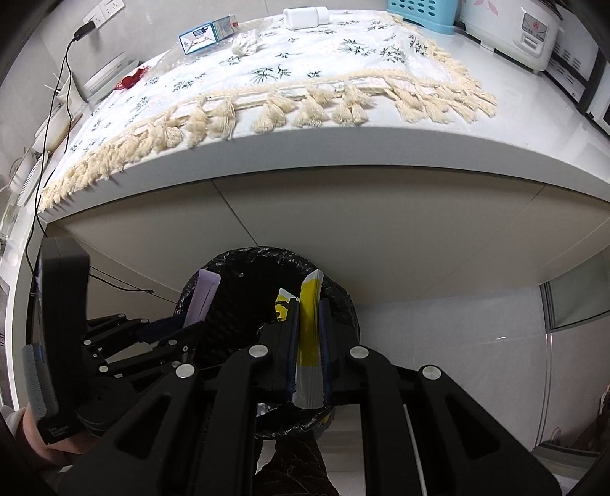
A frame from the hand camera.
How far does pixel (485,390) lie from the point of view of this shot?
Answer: 66.9 cm.
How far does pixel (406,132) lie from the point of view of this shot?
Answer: 13.4 cm.
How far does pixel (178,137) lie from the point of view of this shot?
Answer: 14.8 cm.
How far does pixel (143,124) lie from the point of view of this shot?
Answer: 16.5 cm.
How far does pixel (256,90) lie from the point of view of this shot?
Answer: 15.6 cm.
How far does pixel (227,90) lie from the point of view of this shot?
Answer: 16.0 cm.
